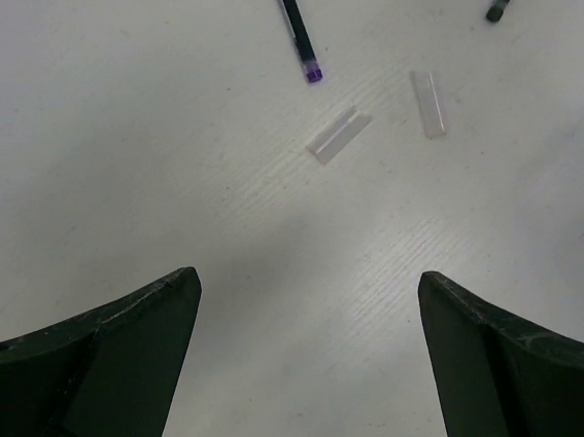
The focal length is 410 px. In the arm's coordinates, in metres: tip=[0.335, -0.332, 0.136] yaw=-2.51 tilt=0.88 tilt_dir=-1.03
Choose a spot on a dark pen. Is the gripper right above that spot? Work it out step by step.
Dark pen: at (299, 29)
Going straight down, the gripper lands at: (296, 258)
Gap right in the image ≈ 0.001 m
Gap up in the image ≈ 0.143 m
Image right, in the arm's axes = (cos(yaw), sin(yaw)) = (cos(-2.51), sin(-2.51)) = (-0.807, -0.590)
Image up, in the arm's axes = (-sin(yaw), cos(yaw)) = (0.590, -0.807)
Move = gap right × image right + gap up × image up = 0.001 × (-0.807, -0.590) + 0.143 × (0.590, -0.807) = (0.084, -0.116) m
Goal = tip + move = (0.335, -0.332) + (0.084, -0.116) = (0.419, -0.448) m
Distance to move = √(0.084² + (-0.116)²) = 0.143 m
Lined up (within 0.02 m)? 0.143 ≥ 0.02, so no
